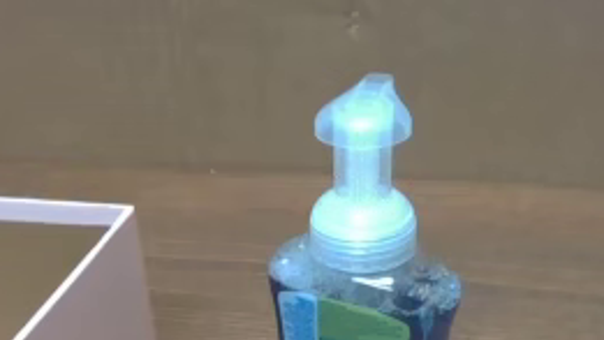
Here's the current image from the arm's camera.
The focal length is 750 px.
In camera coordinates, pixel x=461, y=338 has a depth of 42.0 cm.
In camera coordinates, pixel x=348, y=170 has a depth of 28.6 cm.
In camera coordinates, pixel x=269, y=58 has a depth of 61.5 cm.
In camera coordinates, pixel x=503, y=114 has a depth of 59.2 cm.
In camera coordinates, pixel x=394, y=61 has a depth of 59.6 cm.
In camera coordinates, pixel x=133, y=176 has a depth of 65.8 cm.
